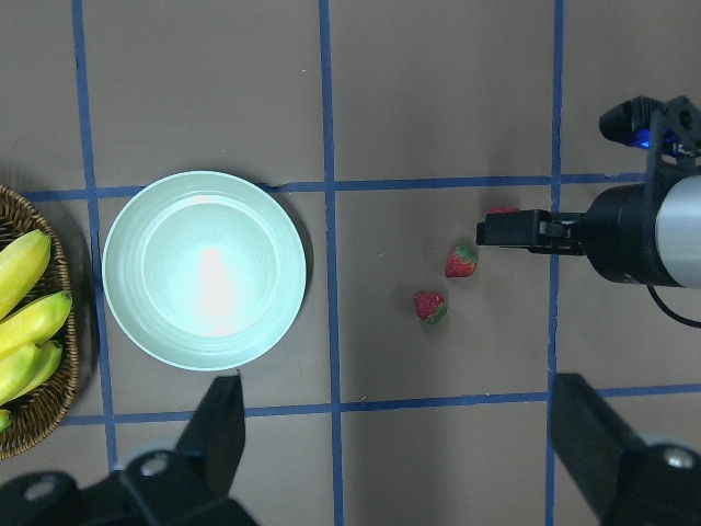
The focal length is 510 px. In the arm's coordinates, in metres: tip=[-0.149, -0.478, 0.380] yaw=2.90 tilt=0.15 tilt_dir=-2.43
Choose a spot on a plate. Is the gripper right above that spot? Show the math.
Plate: pixel (205, 269)
Spot straight below the gripper: (348, 267)
Gap right in the image ≈ -0.144 m
Gap up in the image ≈ 0.004 m
Image right, in the arm's axes = (cos(yaw), sin(yaw)) = (cos(2.90), sin(2.90)) = (-0.971, 0.239)
Image up, in the arm's axes = (-sin(yaw), cos(yaw)) = (-0.239, -0.971)
Move = gap right × image right + gap up × image up = -0.144 × (-0.971, 0.239) + 0.004 × (-0.239, -0.971) = (0.139, -0.038) m
New position = tip + move = (-0.149, -0.478) + (0.139, -0.038) = (-0.010, -0.516) m
Length of the move = √(0.139² + (-0.038)²) = 0.144 m
Lined up (within 0.02 m)? 0.144 ≥ 0.02, so no
